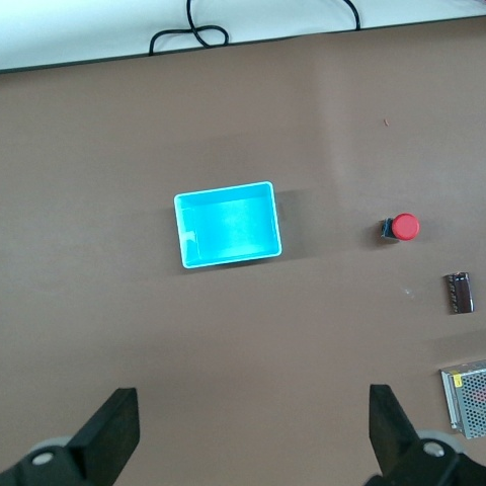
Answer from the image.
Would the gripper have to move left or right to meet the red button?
Right.
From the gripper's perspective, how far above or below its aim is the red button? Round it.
Up by 2 inches.
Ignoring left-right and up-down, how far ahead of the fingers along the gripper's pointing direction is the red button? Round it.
16 inches.
